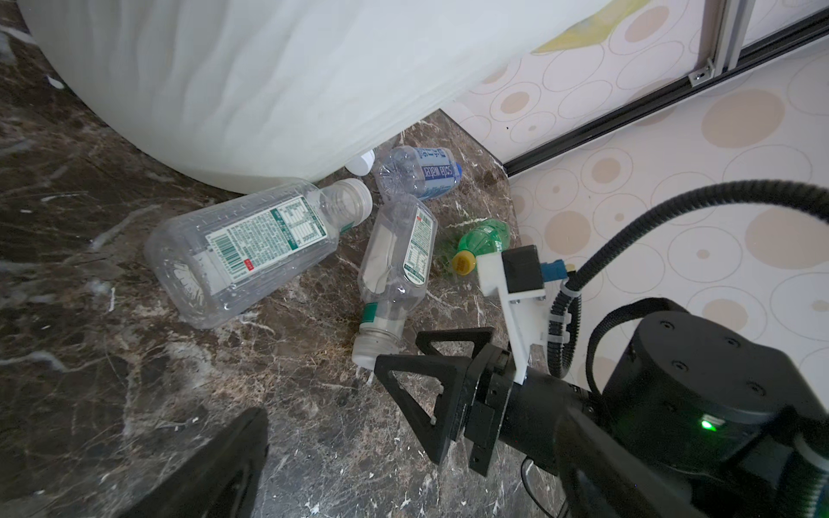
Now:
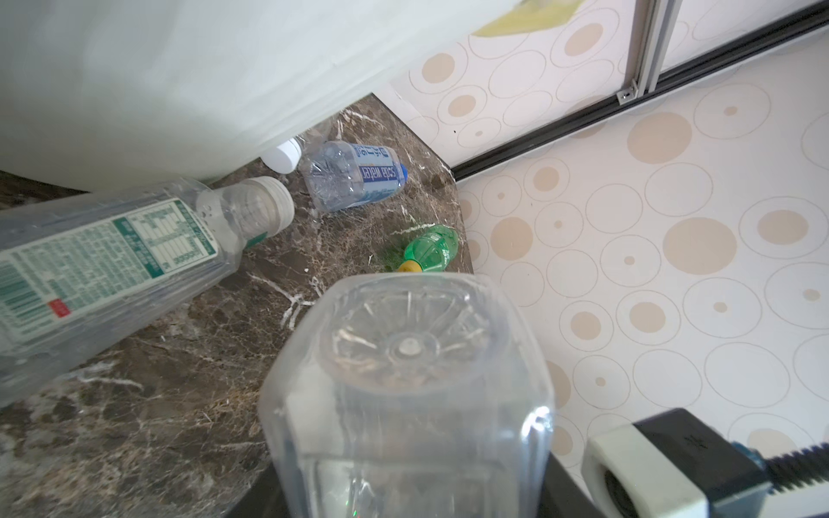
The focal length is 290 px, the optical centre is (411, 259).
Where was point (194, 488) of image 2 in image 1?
[306, 410]
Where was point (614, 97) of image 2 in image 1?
[686, 79]
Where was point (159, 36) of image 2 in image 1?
[319, 92]
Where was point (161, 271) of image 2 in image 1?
[296, 245]
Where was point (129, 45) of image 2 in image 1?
[301, 98]
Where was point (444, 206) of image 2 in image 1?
[496, 201]
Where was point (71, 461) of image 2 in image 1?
[238, 374]
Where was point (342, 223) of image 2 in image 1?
hidden
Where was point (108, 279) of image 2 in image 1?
[270, 248]
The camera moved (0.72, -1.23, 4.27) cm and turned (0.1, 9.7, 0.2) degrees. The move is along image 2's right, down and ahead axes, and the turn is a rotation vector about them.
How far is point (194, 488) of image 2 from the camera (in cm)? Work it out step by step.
In image 1: (306, 410)
Lens distortion: small, but non-square pixels can throw off triangulation
Estimated depth ≈ 16.8 cm
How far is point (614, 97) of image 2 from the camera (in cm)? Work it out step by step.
In image 1: (686, 79)
Lens distortion: small, but non-square pixels can throw off triangulation
Estimated depth ≈ 63.2 cm
